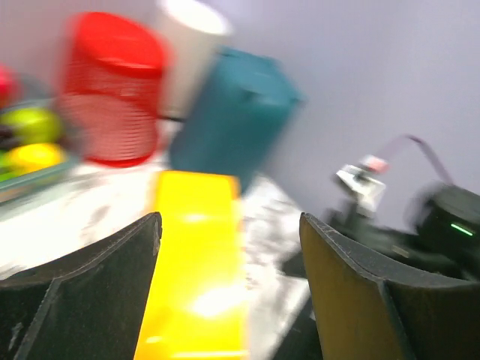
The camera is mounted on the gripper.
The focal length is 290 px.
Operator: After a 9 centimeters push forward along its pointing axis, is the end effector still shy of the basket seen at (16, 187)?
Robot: Yes
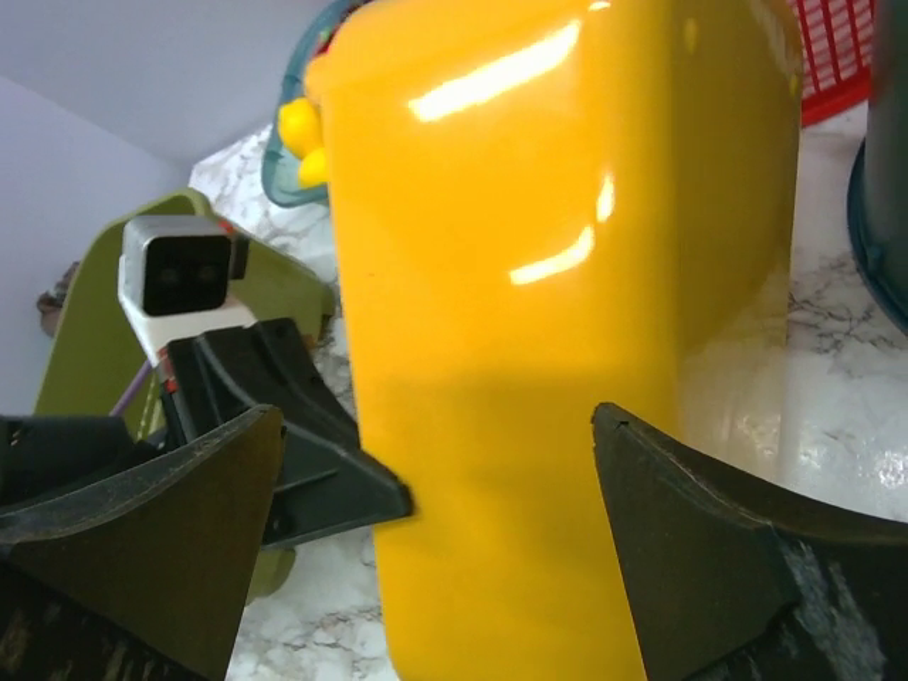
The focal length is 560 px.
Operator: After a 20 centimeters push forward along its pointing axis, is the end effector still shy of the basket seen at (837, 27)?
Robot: Yes
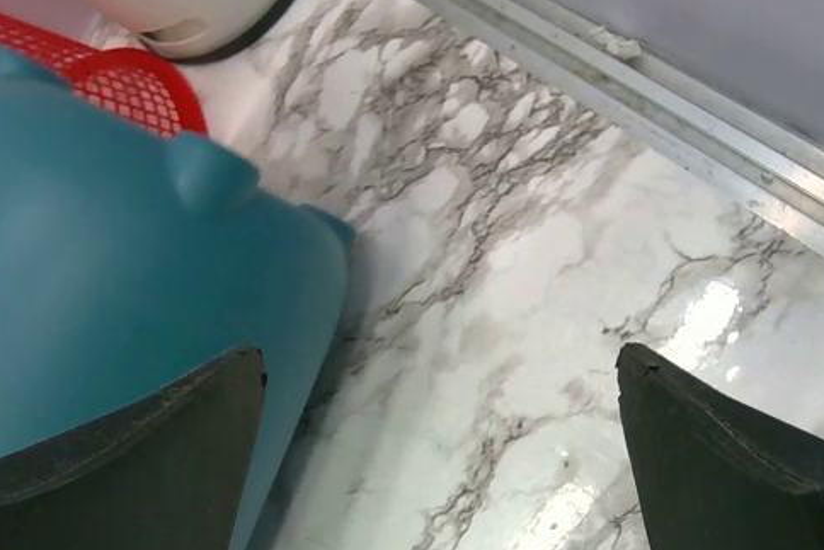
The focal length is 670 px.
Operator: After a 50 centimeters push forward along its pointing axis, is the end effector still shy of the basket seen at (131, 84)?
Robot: No
